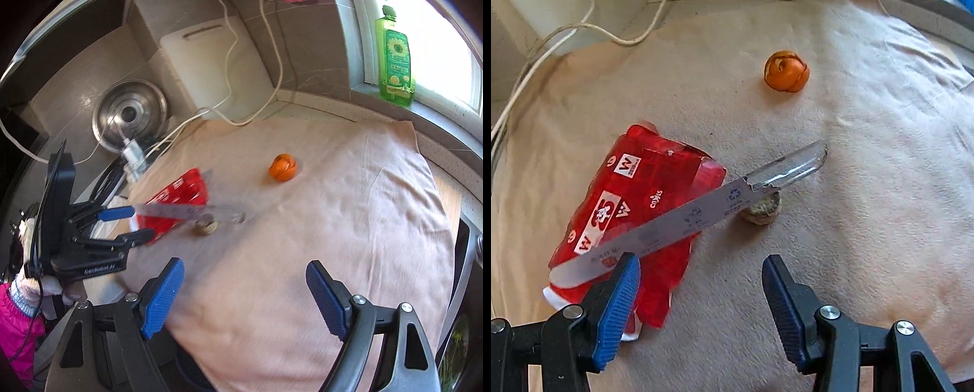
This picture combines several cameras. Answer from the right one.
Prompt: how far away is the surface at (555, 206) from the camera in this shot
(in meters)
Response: Estimated at 0.231m.

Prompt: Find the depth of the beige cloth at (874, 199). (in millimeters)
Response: Somewhere near 202mm.

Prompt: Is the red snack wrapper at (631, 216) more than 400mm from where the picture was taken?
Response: no

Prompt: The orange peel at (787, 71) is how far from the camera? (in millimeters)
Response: Approximately 257mm.

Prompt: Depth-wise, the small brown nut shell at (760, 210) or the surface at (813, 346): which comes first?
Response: The surface at (813, 346) sits closer.

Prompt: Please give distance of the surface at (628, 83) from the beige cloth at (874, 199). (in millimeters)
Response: My estimate is 304mm.

